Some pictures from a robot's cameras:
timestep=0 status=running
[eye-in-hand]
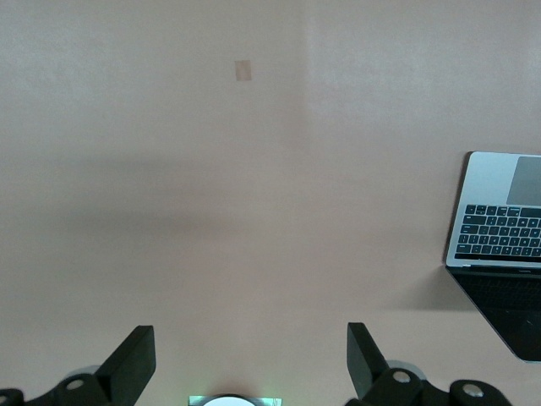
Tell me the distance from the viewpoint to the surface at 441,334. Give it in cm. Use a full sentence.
The distance from the camera to the surface at 441,334 is 64.7 cm.
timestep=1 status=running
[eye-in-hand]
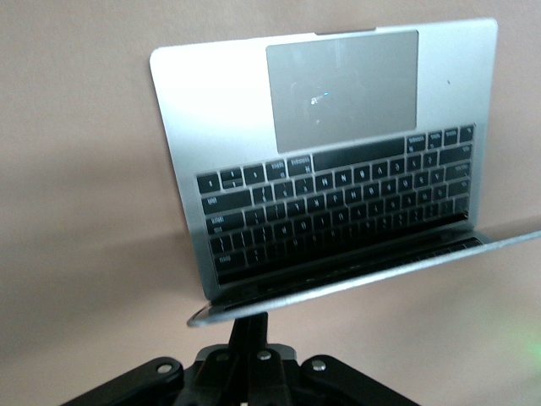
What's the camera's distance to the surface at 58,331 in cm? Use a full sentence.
Relative to the camera, the surface at 58,331 sits at a depth of 27.5 cm.
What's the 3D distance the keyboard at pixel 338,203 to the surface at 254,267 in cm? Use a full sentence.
As the crow flies, the keyboard at pixel 338,203 to the surface at 254,267 is 9.7 cm.
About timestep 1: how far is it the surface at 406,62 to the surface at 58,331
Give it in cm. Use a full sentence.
As the crow flies, the surface at 406,62 to the surface at 58,331 is 37.5 cm.
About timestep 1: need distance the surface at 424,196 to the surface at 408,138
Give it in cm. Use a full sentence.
The distance of the surface at 424,196 from the surface at 408,138 is about 6.6 cm.
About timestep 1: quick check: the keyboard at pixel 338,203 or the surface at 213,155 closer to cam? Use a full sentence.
Comparing how far the keyboard at pixel 338,203 and the surface at 213,155 are from the camera, the nearer is the surface at 213,155.
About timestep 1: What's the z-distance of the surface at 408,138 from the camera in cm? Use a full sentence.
The distance between the camera and the surface at 408,138 comes out to 30.3 cm.
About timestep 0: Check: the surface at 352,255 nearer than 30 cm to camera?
nope
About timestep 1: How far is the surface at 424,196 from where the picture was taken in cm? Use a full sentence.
The estimated depth of the surface at 424,196 from the camera is 33.0 cm.
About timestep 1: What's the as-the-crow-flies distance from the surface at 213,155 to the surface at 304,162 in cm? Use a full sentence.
The actual distance between the surface at 213,155 and the surface at 304,162 is close to 7.8 cm.
